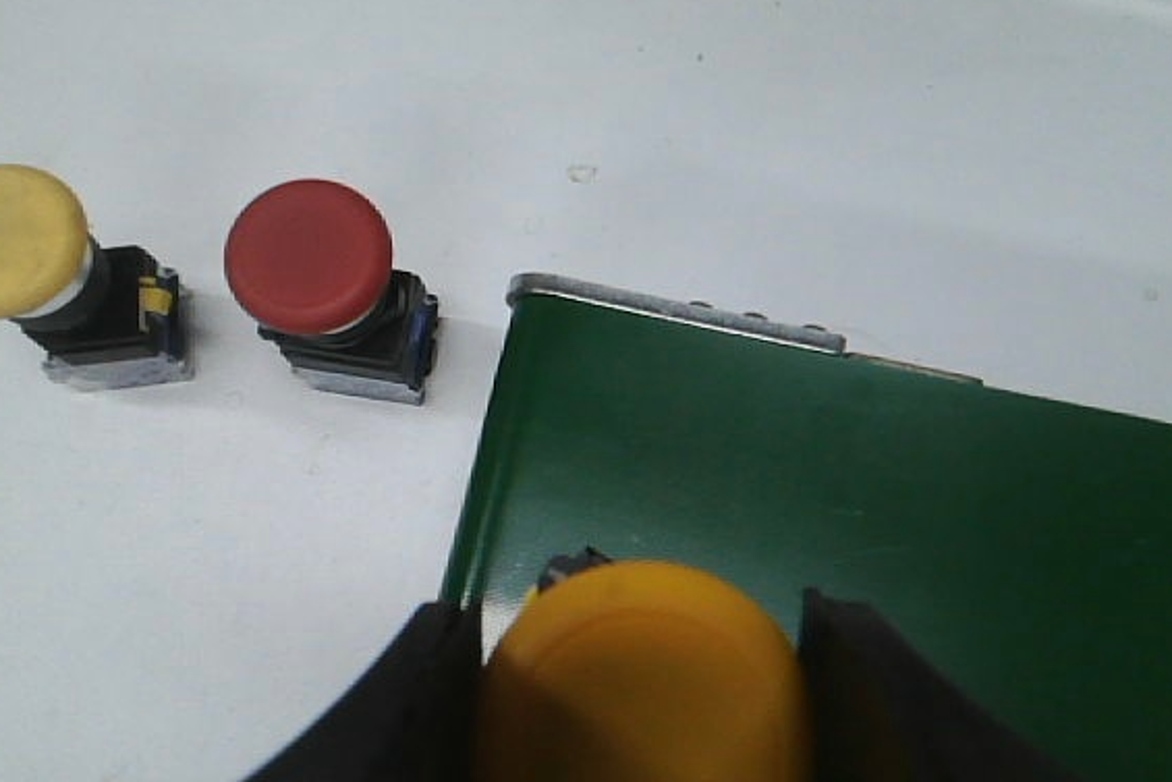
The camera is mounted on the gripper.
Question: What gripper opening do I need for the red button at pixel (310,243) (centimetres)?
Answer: Edge to edge, the red button at pixel (310,243) spans 3.7 centimetres.

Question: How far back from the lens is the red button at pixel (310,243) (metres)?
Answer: In camera coordinates, the red button at pixel (310,243) has a depth of 0.234 metres.

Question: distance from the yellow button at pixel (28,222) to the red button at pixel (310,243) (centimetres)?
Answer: The Euclidean distance from the yellow button at pixel (28,222) to the red button at pixel (310,243) measures 6.4 centimetres.

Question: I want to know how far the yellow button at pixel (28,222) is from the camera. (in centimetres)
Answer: The distance from the camera to the yellow button at pixel (28,222) is 23.4 centimetres.

